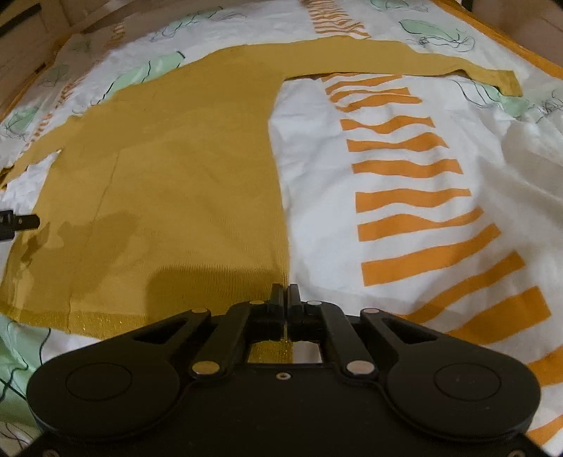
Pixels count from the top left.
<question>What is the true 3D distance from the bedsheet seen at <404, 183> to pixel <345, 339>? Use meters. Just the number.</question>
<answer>0.132</answer>
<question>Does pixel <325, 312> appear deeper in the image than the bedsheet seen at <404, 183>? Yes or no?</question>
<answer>no</answer>
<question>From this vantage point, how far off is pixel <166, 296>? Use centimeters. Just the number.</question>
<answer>14.9</answer>
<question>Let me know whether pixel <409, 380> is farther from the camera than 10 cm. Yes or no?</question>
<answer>no</answer>
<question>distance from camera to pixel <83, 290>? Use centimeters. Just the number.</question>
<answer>15.6</answer>
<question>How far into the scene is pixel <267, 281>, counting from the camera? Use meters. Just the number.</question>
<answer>0.148</answer>
